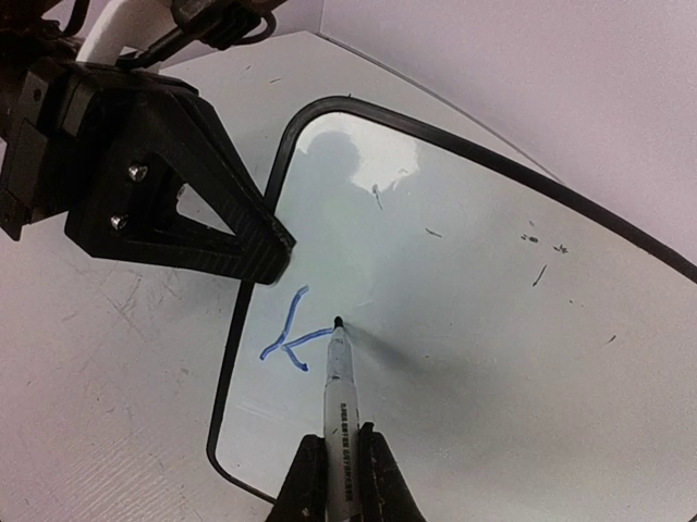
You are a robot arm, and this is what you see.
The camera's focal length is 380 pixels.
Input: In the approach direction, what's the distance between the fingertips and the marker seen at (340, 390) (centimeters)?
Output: Something like 1.3 centimeters.
